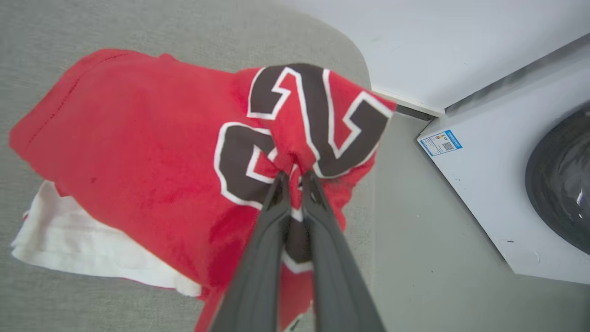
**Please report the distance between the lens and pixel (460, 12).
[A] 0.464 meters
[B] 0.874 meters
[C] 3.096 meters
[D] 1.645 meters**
A

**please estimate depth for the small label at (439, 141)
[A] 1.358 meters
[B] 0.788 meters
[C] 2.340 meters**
B

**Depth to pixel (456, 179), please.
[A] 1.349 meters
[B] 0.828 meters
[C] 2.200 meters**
B

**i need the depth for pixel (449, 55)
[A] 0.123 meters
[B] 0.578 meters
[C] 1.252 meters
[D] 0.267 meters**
B

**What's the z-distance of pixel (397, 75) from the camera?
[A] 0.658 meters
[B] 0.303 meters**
A

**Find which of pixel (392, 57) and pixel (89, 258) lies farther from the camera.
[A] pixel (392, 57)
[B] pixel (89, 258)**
A

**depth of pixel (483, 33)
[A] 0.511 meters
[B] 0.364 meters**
A

